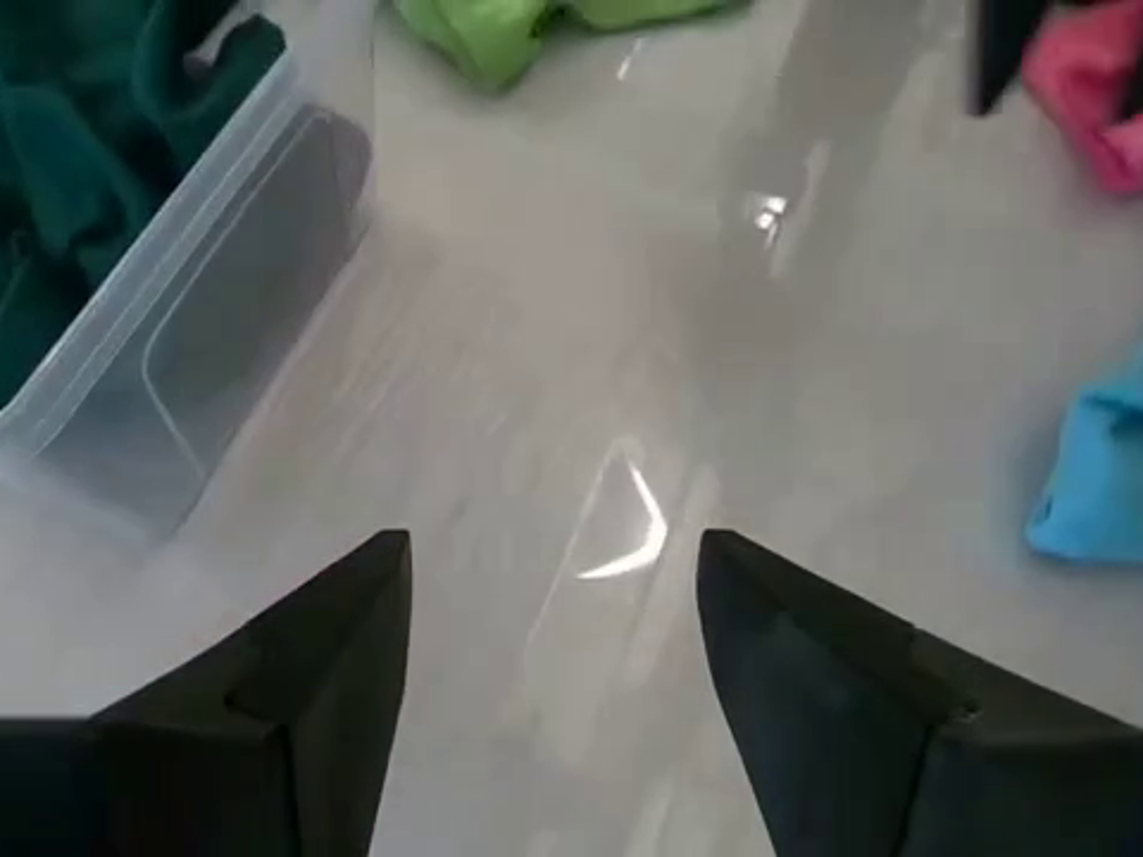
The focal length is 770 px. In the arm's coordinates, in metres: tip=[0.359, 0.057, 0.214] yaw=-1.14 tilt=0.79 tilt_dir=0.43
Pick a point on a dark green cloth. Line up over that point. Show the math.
Dark green cloth: at (51, 127)
Spot straight below the gripper: (520, 718)
Offset right in the picture ~ -0.160 m
Offset up in the picture ~ 0.176 m
Picture right, in the arm's axes = (cos(yaw), sin(yaw)) = (cos(-1.14), sin(-1.14)) = (0.418, -0.909)
Picture up, in the arm's axes = (-sin(yaw), cos(yaw)) = (0.909, 0.418)
Move = offset right * picture right + offset up * picture up = -0.160 * (0.418, -0.909) + 0.176 * (0.909, 0.418) = (0.093, 0.219) m
New position = tip + move = (0.359, 0.057) + (0.093, 0.219) = (0.452, 0.276) m
Distance to move = sqrt(0.093**2 + 0.219**2) = 0.238 m
Lined up already (within 0.02 m)? 0.238 >= 0.02, so no
